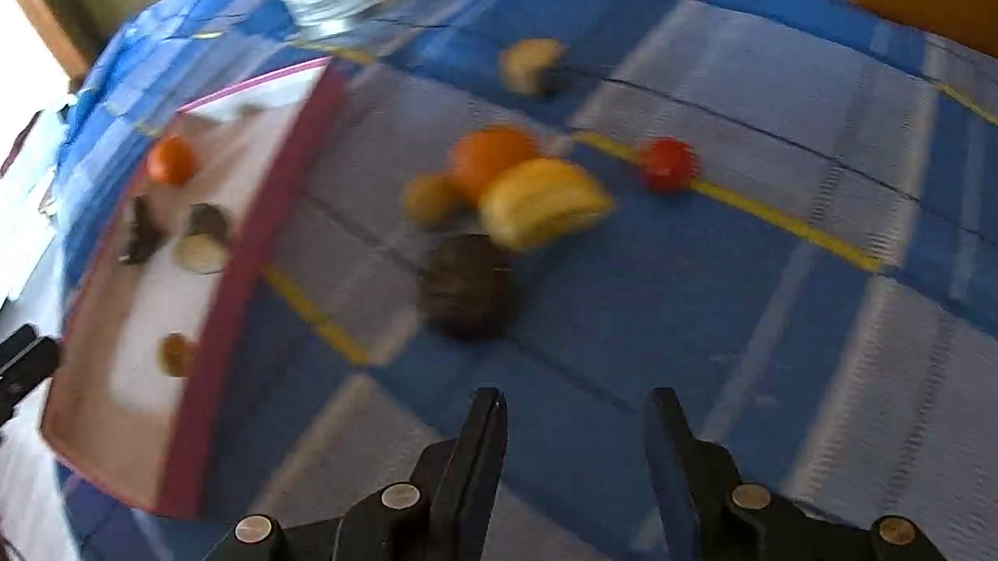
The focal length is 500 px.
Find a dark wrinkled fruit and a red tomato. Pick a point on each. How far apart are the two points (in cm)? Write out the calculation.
Dark wrinkled fruit: pixel (465, 277), depth ~ 19.4 cm
Red tomato: pixel (668, 160), depth ~ 21.7 cm
Difference in the image plane ~ 9.9 cm
Depth difference = 21.7 - 19.4 = 2.3 cm
Straight-line distance = sqrt(difference in the image plane**2 + depth difference**2) = sqrt(9.9**2 + 2.3**2) = 10.2 cm
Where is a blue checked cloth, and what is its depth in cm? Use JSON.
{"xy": [926, 296], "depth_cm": 18.2}
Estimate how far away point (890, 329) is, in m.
0.18
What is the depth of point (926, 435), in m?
0.15
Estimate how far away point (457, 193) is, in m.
0.23
